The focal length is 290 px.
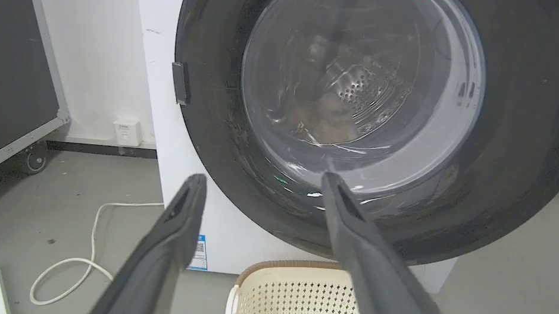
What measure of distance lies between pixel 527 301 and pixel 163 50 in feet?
3.170

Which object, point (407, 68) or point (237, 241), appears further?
point (237, 241)

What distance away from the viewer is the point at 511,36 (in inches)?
14.55

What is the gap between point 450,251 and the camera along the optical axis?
445 millimetres

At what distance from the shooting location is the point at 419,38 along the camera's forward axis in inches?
17.30

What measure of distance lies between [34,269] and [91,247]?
0.130m

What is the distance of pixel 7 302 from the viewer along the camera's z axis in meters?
0.570

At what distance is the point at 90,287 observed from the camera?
0.638 meters

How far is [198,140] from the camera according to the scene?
0.476 metres

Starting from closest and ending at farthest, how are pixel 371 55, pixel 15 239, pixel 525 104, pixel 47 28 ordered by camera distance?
pixel 525 104 < pixel 371 55 < pixel 15 239 < pixel 47 28

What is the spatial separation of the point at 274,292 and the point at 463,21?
1.804 ft

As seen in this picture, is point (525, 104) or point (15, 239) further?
point (15, 239)

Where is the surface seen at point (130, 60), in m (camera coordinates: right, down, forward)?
(-0.526, -0.340, 1.005)

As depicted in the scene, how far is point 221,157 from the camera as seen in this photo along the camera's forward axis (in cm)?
48.7

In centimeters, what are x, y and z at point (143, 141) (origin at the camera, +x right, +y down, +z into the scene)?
(-54.6, -6.0, 115.0)

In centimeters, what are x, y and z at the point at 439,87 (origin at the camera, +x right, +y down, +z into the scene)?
(24.8, -10.8, 46.1)

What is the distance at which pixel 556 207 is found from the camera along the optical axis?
1.046 meters

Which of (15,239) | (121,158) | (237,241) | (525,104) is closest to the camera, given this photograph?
(525,104)

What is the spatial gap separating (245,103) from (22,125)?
88.6cm

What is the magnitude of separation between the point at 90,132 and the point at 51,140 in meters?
0.196

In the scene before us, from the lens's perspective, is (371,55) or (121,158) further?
(121,158)

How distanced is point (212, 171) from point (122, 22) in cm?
76.9

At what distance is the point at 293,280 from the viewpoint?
565mm
